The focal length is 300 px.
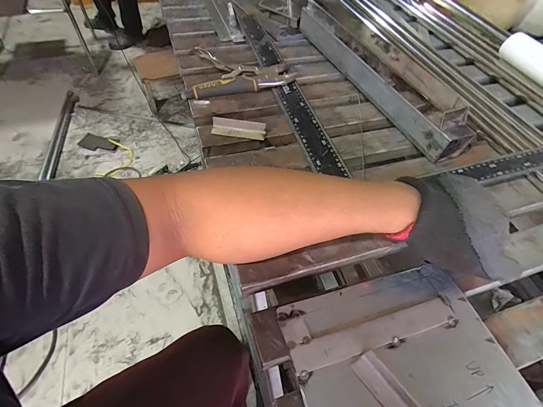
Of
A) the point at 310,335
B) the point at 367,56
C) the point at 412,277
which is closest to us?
the point at 310,335

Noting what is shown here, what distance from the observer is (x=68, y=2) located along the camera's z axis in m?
1.994

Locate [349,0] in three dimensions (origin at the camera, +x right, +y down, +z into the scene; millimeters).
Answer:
(194, -503, 748)

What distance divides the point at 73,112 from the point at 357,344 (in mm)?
1980

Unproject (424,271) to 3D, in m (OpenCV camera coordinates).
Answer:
(0.173, 0.077, 0.341)

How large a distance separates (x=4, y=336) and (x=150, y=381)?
1.260 feet

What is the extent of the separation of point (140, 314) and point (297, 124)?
986mm

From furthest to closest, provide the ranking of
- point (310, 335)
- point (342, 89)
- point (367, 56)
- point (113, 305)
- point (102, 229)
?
1. point (113, 305)
2. point (342, 89)
3. point (367, 56)
4. point (310, 335)
5. point (102, 229)

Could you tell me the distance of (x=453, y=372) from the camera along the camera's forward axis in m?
0.279

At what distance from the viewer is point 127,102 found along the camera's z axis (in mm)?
2001

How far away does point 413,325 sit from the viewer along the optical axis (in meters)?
0.301

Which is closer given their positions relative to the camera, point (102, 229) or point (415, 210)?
point (102, 229)

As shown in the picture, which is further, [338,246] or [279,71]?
[279,71]

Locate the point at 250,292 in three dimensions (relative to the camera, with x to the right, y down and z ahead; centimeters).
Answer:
(-2.2, 9.7, 32.8)

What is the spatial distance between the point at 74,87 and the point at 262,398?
218.1 centimetres

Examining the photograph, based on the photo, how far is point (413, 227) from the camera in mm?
289

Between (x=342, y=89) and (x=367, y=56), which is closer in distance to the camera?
(x=367, y=56)

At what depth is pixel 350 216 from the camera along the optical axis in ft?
0.977

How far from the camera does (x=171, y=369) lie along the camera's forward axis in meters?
0.553

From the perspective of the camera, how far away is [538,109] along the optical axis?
22.05 inches

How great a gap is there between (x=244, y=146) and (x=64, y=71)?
2006mm

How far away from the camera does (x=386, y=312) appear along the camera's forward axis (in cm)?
30.8

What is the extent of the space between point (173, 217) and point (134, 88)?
203.7 centimetres
